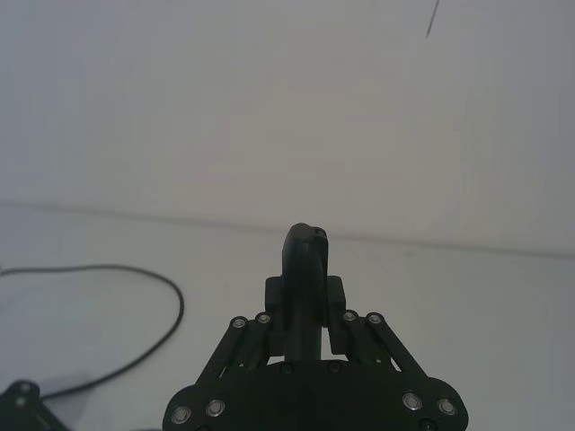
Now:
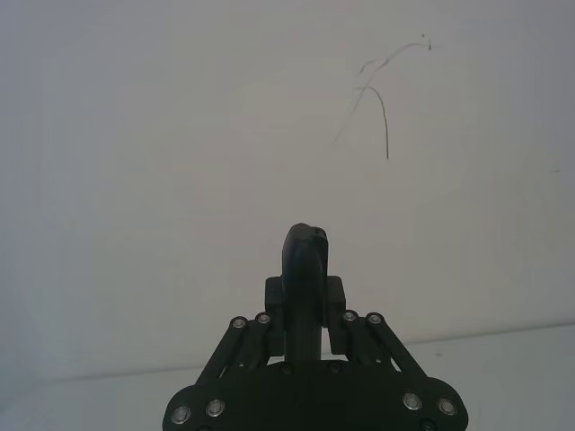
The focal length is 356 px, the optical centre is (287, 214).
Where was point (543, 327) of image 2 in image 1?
[509, 256]
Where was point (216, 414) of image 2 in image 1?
on the gripper
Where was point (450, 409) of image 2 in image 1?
on the gripper
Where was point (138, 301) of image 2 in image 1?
[110, 135]
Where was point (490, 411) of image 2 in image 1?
[448, 306]
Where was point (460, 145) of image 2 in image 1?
[507, 42]
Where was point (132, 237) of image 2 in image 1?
[117, 57]
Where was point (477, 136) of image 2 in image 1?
[529, 36]
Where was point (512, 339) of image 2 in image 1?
[479, 259]
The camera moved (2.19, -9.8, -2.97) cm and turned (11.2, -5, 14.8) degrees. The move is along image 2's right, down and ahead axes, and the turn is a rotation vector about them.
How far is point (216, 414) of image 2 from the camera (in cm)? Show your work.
Match in image 1: it moves with the camera, so can't triangulate
Depth ≈ 9.5 cm
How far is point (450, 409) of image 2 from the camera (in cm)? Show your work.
Match in image 1: it moves with the camera, so can't triangulate
Depth ≈ 9.6 cm
